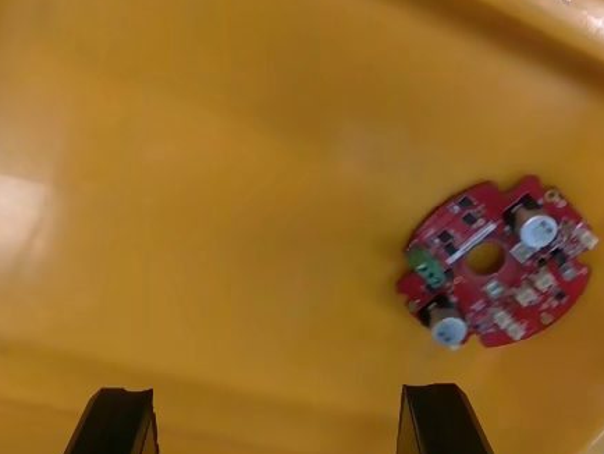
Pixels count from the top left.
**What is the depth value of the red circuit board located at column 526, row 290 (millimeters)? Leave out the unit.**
260

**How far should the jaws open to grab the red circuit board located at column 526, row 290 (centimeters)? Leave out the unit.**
8

